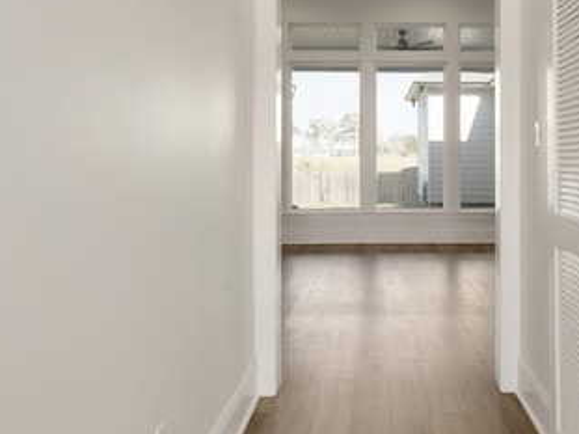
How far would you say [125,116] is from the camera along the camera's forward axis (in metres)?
1.65

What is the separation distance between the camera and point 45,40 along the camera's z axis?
125 centimetres

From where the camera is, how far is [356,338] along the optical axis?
444 centimetres

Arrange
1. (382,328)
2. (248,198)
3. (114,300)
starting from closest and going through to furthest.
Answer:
(114,300), (248,198), (382,328)

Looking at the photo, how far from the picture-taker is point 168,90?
1.99m

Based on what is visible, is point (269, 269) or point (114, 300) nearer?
point (114, 300)

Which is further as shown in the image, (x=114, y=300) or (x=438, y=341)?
(x=438, y=341)

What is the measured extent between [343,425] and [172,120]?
1642 millimetres

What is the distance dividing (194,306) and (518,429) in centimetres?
154

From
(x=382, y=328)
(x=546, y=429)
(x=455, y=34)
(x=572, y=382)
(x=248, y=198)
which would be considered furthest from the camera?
(x=455, y=34)

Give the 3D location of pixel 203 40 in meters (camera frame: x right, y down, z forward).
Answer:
(-0.30, -0.63, 2.40)

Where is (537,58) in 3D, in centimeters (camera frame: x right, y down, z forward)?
(110, -70, 281)

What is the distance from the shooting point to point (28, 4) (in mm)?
1182

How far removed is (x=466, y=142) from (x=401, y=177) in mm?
1043

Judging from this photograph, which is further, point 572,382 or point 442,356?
point 442,356

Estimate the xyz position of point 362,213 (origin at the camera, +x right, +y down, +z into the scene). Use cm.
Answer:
(102, -5, 922)

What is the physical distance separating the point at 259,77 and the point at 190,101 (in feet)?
3.69

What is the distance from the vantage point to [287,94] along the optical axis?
9290 millimetres

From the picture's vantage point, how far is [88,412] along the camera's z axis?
1484 mm

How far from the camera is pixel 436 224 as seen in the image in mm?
9150

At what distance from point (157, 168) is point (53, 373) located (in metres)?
0.71

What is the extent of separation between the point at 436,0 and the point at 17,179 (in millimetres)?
8462

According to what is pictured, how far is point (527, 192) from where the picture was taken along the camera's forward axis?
304cm
